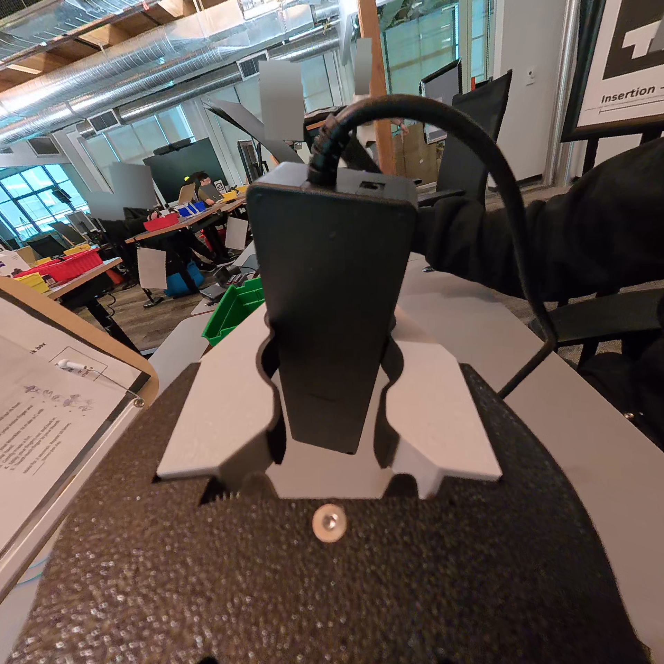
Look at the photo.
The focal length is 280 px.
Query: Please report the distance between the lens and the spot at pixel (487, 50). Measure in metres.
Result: 3.77 meters
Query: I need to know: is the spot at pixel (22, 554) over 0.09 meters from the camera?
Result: yep
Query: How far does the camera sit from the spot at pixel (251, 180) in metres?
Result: 2.10 meters
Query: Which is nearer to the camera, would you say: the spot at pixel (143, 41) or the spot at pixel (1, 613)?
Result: the spot at pixel (1, 613)
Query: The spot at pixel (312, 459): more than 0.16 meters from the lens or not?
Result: yep
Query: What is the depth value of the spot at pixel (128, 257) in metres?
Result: 3.21 meters
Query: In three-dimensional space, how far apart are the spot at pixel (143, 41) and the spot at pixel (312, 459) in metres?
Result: 6.51 meters
